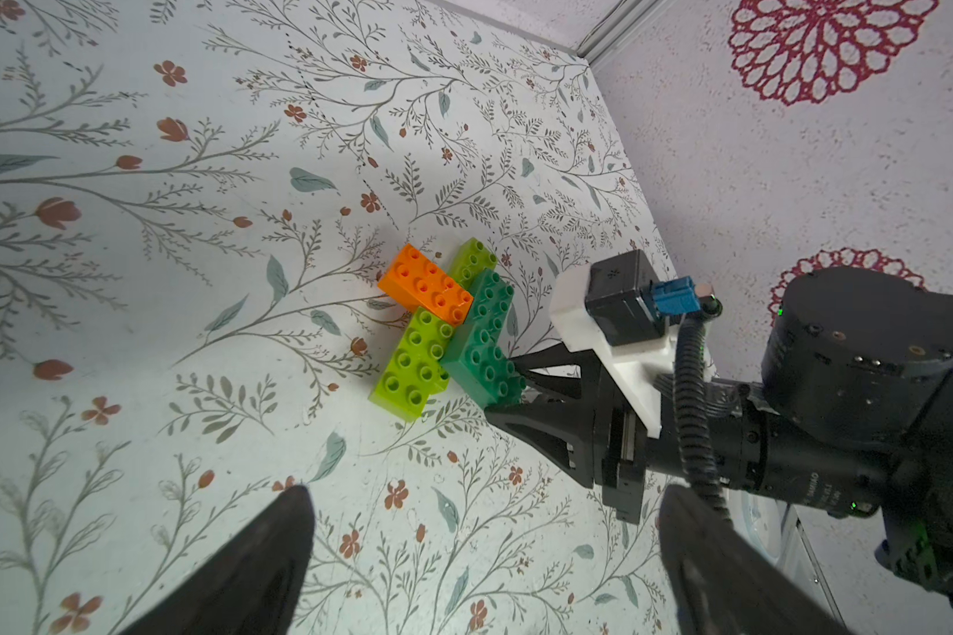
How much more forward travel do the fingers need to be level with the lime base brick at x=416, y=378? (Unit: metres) 0.143
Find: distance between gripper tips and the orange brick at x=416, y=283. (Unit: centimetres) 19.8
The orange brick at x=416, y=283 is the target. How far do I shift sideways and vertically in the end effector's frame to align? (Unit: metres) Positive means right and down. -0.054, 0.038
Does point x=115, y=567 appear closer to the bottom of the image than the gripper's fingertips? yes
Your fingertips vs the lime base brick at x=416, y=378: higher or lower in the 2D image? lower
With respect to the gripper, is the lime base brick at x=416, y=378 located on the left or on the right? left
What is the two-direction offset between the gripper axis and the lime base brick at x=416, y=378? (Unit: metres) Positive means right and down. -0.050, 0.082
